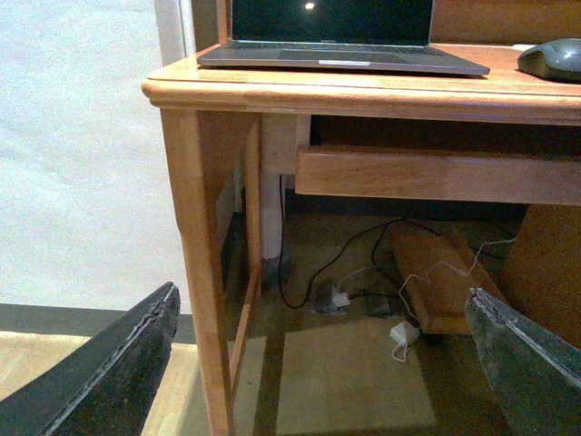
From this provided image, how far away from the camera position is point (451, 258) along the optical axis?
119.0 cm

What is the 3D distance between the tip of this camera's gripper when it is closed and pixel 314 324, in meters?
0.978

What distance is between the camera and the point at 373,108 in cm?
31.9

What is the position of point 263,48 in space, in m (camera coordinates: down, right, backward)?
(-0.221, -0.033, -0.456)

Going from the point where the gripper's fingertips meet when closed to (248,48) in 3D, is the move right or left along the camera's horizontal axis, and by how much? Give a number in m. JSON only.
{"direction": "left", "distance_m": 0.061}

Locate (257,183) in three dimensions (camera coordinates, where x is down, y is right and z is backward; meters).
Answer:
(-0.097, -0.079, -0.879)

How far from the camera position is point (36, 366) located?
877 millimetres

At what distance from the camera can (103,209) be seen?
724 millimetres

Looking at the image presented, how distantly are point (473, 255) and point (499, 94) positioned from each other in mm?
988

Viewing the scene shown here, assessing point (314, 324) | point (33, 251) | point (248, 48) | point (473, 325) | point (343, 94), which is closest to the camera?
point (473, 325)

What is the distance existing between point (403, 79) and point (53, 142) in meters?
0.621

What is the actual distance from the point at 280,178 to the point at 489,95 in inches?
25.37

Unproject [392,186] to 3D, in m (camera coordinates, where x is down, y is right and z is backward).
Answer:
(-0.036, 0.102, -0.361)

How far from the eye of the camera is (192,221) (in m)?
0.403

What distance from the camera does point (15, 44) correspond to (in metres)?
0.571

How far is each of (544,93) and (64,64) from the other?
667mm

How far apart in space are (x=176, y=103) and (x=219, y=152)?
99mm

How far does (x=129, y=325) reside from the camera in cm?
7.9

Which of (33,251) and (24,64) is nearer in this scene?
(24,64)

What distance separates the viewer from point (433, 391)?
0.875 m

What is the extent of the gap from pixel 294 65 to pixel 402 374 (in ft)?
2.696

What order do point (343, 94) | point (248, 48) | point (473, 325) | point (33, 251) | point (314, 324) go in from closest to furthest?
point (473, 325) < point (343, 94) < point (248, 48) < point (33, 251) < point (314, 324)

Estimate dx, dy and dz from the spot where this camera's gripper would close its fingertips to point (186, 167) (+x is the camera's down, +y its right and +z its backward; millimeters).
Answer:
(-78, -113, -264)

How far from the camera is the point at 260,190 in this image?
92.3 centimetres

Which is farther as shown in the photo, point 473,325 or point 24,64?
point 24,64

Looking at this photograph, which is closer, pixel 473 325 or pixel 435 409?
pixel 473 325

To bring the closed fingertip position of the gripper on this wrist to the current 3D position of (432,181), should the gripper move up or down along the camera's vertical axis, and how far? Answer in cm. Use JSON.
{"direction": "up", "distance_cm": 6.3}
